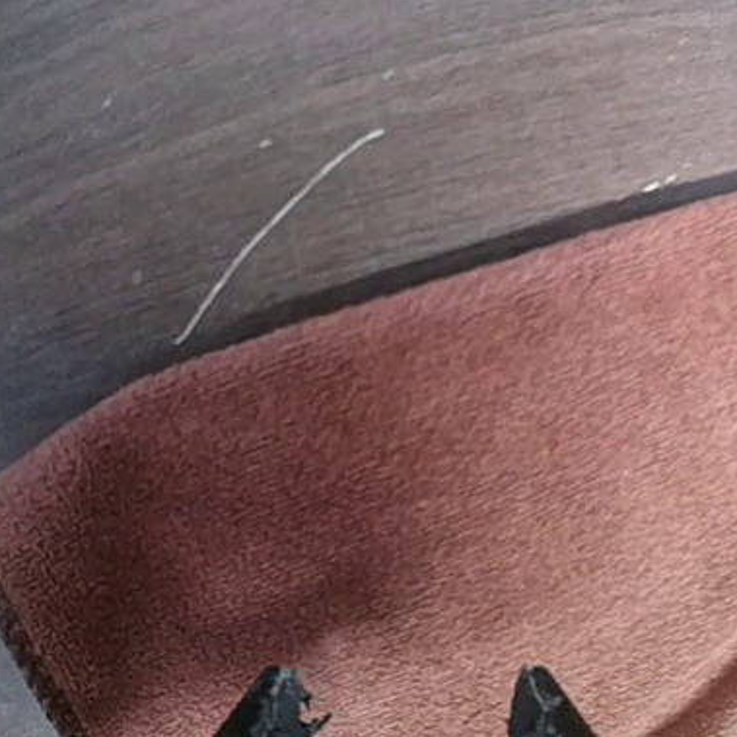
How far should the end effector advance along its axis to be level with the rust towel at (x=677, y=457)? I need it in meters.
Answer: 0.046
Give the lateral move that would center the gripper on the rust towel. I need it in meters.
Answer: right 0.057
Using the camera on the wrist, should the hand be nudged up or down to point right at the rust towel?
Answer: up
